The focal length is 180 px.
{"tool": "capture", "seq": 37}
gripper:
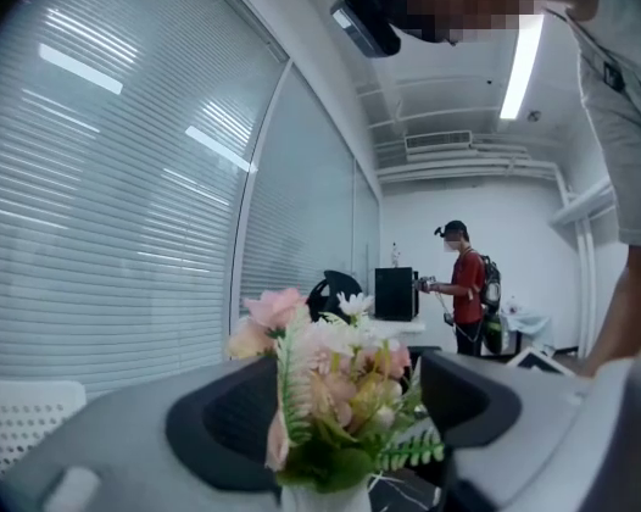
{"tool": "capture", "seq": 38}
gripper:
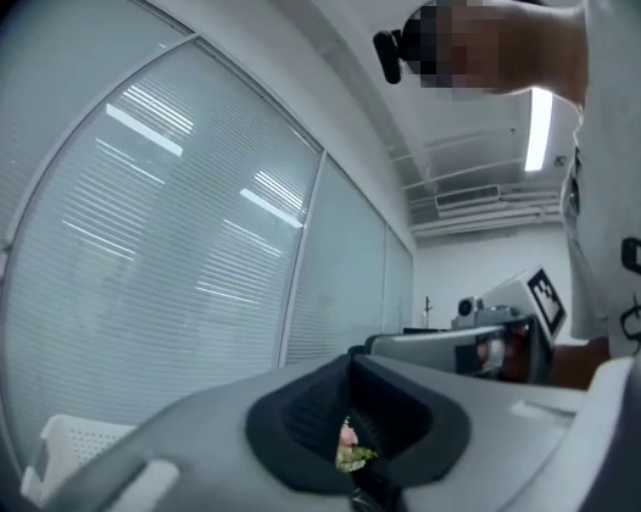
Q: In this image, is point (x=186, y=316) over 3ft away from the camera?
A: nope
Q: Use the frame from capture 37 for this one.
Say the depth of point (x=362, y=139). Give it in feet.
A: approx. 7.1ft
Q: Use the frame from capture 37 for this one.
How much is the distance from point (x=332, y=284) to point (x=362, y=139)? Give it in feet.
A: approx. 7.4ft
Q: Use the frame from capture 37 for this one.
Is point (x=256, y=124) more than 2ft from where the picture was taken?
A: yep
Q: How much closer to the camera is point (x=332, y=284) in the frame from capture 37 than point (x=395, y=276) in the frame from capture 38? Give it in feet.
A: 4.6ft
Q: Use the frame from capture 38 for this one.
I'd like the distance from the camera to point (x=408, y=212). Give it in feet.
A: approx. 9.3ft
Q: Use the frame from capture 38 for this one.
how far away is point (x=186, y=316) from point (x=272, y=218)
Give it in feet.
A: approx. 2.1ft
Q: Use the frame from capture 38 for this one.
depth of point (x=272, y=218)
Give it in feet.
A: approx. 3.2ft
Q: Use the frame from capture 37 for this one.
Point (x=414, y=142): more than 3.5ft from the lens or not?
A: yep
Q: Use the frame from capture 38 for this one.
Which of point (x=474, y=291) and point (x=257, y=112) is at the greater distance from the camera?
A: point (x=474, y=291)
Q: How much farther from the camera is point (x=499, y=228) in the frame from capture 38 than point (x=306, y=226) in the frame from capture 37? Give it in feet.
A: 3.3ft
